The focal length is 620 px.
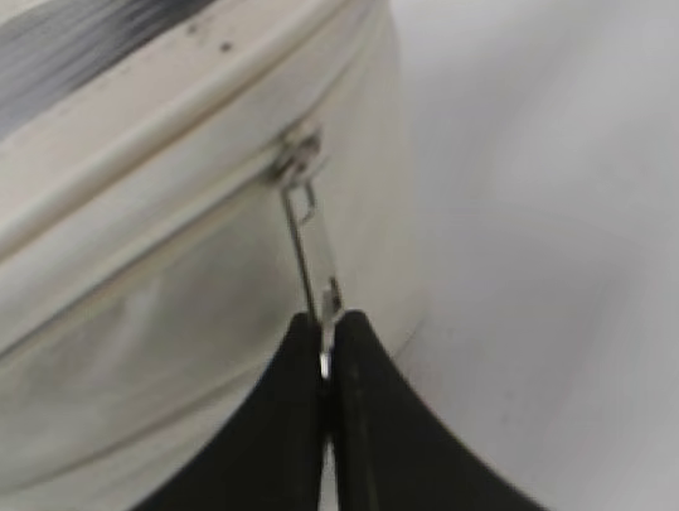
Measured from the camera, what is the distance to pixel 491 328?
0.21 m

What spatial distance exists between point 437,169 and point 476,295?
0.06m

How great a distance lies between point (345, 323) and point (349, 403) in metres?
0.03

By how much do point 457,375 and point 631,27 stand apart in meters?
0.17

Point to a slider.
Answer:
(297, 159)

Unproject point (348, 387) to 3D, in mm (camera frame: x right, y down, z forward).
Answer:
(1, 20, 92)

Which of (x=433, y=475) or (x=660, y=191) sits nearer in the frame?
(x=433, y=475)

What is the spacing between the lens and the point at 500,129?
24.9 cm

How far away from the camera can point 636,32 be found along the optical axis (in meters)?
0.26

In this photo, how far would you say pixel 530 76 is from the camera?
0.26 meters

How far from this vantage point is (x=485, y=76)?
0.26 metres

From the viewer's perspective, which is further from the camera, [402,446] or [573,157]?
[573,157]

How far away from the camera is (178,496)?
0.219 feet

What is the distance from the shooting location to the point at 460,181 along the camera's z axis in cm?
24.2

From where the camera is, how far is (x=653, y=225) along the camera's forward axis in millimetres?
217

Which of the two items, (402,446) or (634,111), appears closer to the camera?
(402,446)

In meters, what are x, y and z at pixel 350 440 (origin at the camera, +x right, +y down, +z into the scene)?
(0.001, 0.024, 0.080)
